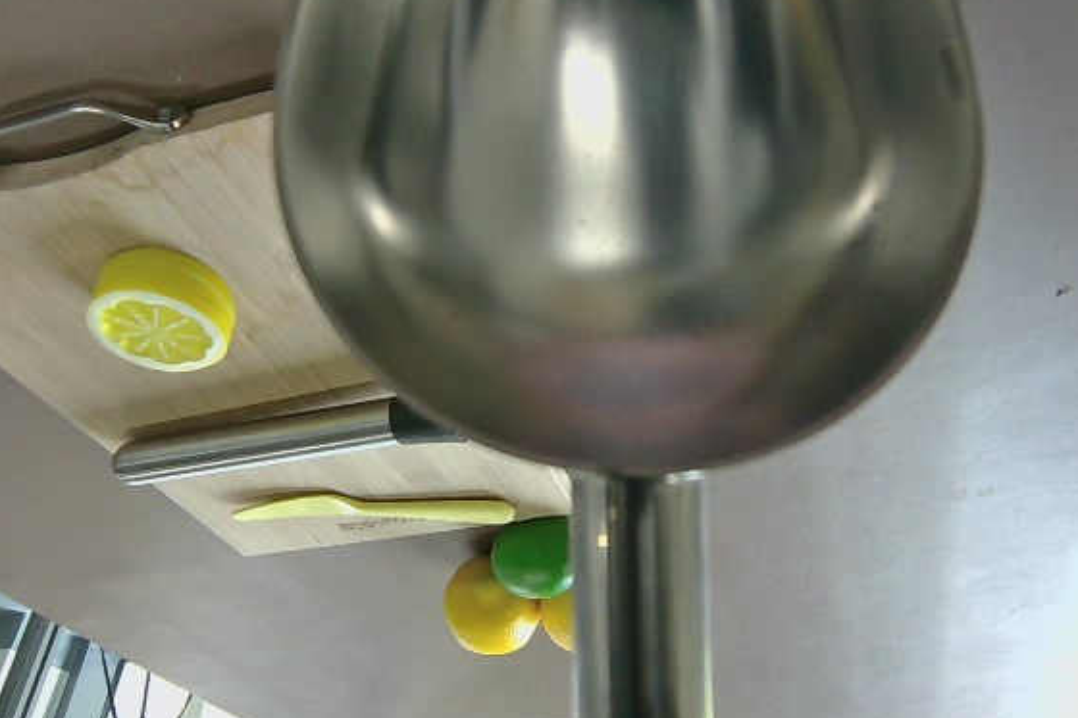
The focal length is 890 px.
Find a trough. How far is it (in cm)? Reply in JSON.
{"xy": [626, 141], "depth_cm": 12.2}
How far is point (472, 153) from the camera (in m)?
0.12
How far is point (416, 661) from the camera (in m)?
0.81
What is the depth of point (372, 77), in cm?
12.6
